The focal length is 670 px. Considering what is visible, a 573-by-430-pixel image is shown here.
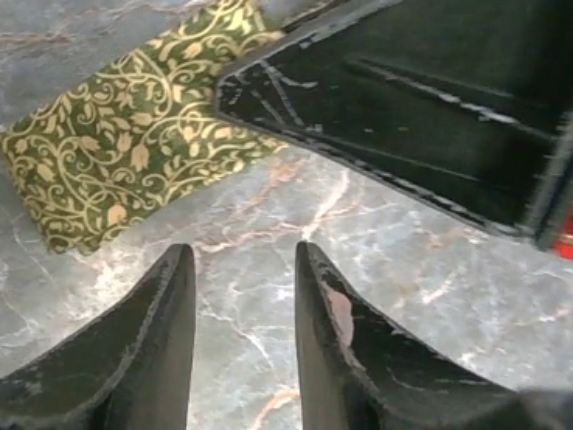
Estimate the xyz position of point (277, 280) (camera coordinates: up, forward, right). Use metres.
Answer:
(-0.025, 0.262, -0.004)

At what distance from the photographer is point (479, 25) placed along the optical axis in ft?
0.46

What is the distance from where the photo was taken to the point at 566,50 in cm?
13.9

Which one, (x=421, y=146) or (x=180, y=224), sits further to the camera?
(x=180, y=224)

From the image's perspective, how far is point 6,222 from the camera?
211mm

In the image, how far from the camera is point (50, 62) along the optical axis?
0.22 meters

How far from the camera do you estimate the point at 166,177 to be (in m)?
0.17

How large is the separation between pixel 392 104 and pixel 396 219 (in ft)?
0.48

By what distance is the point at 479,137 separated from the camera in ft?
0.50

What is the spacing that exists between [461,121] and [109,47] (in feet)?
0.44

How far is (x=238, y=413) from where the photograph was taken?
0.826ft

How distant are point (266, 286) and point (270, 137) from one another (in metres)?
0.10

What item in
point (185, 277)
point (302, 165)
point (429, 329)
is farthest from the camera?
point (429, 329)

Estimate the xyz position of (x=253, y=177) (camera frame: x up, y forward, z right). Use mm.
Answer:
(15, 259, -13)

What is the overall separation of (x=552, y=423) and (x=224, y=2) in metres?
0.14

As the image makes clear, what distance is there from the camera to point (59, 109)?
0.552 feet

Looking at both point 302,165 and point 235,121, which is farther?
point 302,165

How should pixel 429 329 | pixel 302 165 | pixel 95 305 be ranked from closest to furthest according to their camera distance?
pixel 95 305, pixel 302 165, pixel 429 329

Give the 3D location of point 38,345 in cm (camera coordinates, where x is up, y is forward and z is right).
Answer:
(-4.2, 21.5, -8.1)

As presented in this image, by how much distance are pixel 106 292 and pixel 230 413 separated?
0.216 ft

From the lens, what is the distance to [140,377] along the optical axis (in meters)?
0.08

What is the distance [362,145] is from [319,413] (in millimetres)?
80

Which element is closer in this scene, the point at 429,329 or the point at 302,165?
the point at 302,165
